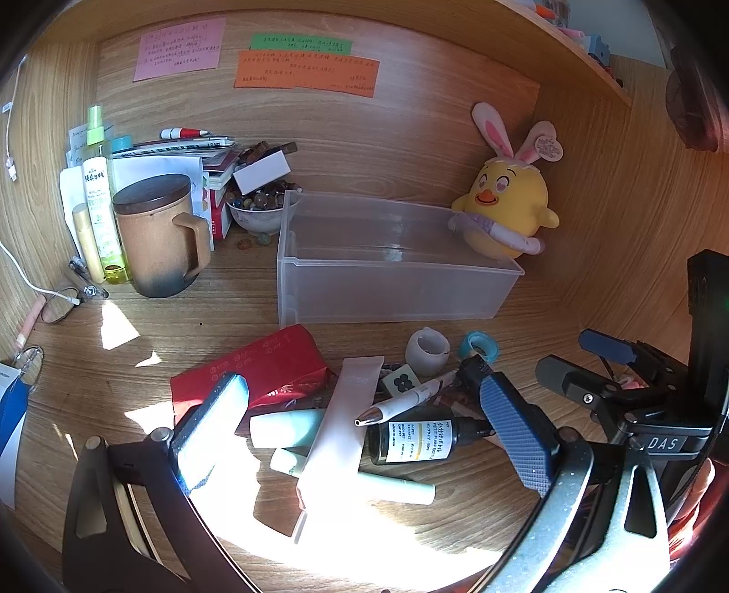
(1) Taking 400 millimetres as the threshold, is the white pen near (403, 402) beyond it from the camera? Reply YES or NO.
Solution: NO.
(2) Tell me the distance from the viewpoint to the white tape roll near (427, 352).
Solution: 249 millimetres.
(3) The wooden desk near (136, 346) or the flat white strip near (344, 424): which one is farther away from the camera?
Solution: The wooden desk.
(4) How far is the wooden desk near (136, 346) to the white pen near (403, 402)?
Solution: 243 millimetres.
(5) How far off is the red packet near (262, 367) from whoever took this picture?
Solution: 194 millimetres.
